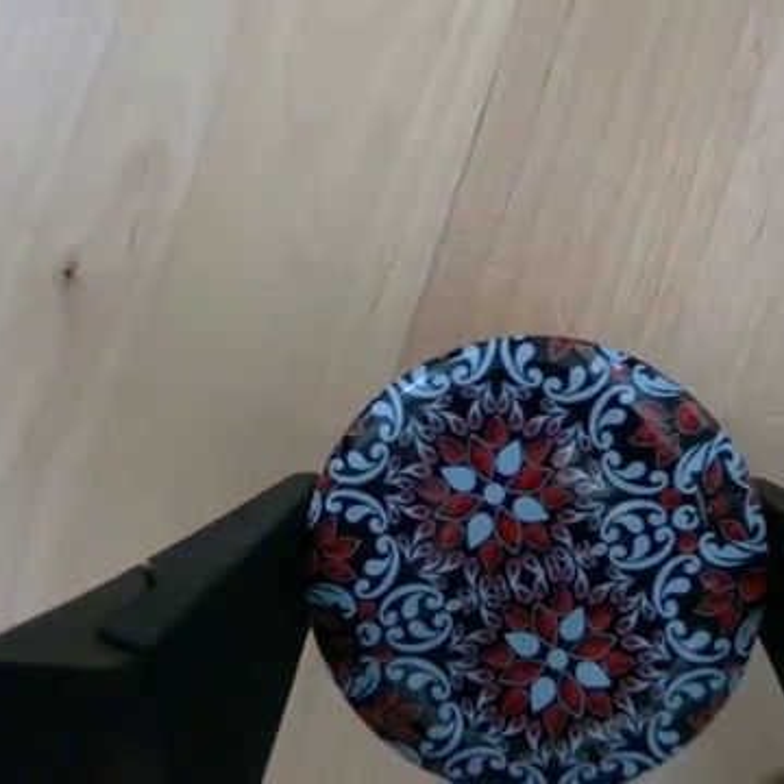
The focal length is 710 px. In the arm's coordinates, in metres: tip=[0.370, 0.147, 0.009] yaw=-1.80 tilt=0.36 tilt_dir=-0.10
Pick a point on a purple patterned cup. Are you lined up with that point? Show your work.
Purple patterned cup: pixel (536, 554)
Spot straight below the gripper: (536, 510)
Error right in the picture ~ -0.001 m
Error up in the picture ~ -0.002 m
Picture right, in the arm's axes = (cos(yaw), sin(yaw)) = (cos(-1.80), sin(-1.80)) = (-0.227, -0.974)
Picture up, in the arm's axes = (-sin(yaw), cos(yaw)) = (0.974, -0.227)
Move = error right * picture right + error up * picture up = -0.001 * (-0.227, -0.974) + (-0.002) * (0.974, -0.227) = (-0.002, 0.001) m
Goal = tip + move = (0.370, 0.147) + (-0.002, 0.001) = (0.368, 0.148) m
Length of the move = sqrt((-0.002)**2 + 0.001**2) = 0.002 m
Lined up (within 0.02 m)? 0.002 < 0.02, so yes
